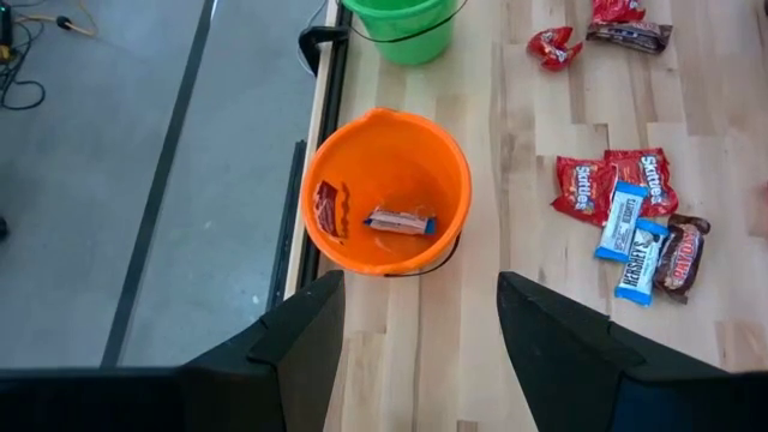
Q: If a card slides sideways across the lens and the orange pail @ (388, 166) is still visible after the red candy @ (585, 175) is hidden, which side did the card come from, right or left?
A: Right.
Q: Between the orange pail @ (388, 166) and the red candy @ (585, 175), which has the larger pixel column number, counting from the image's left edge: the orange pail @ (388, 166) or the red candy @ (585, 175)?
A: The red candy.
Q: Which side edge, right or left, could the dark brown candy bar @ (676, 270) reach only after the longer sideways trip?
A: Left.
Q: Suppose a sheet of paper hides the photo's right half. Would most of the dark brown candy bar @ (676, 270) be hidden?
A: Yes.
